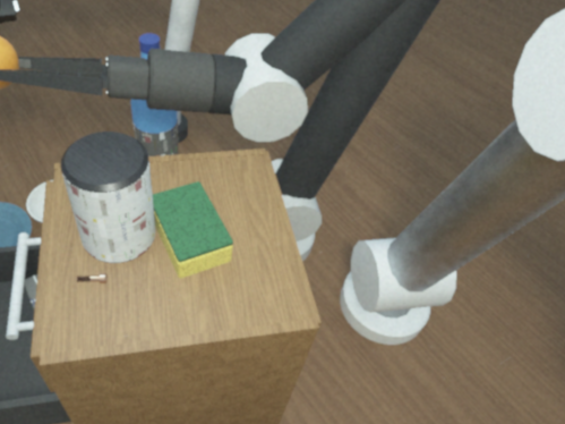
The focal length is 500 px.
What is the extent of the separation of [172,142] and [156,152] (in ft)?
0.108

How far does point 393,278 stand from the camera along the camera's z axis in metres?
0.709

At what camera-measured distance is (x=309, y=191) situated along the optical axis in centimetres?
75.9

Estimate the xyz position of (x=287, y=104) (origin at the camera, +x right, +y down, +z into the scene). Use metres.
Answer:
(0.005, -0.131, 0.614)

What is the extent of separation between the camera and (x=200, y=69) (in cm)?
58.5

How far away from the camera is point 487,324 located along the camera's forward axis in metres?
0.851

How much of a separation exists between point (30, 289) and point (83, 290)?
21.3cm

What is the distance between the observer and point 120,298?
1.488 feet

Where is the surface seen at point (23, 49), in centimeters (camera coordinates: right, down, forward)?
(-63.2, -39.7, 117.4)

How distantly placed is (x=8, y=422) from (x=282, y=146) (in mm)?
725

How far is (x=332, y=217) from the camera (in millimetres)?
958

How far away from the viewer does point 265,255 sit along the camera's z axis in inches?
20.04

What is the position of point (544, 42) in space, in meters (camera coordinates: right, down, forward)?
(0.194, -0.126, 0.391)

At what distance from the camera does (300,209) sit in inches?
30.07

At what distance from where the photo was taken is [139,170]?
41.3cm
